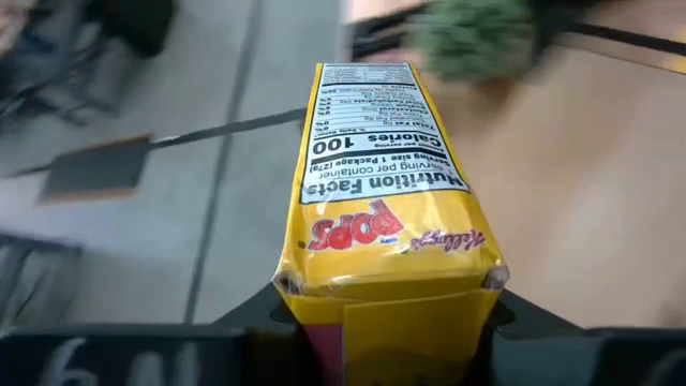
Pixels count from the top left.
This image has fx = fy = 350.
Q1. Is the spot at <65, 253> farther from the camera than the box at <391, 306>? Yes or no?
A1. yes

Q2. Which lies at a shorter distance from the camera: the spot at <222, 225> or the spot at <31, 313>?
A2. the spot at <222, 225>

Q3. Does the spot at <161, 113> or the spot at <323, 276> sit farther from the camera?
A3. the spot at <161, 113>

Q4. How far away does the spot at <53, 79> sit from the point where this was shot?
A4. 2.50 m

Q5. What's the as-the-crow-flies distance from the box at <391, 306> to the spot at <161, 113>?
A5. 2.92 m

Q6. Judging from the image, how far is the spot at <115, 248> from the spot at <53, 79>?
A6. 1.36 m

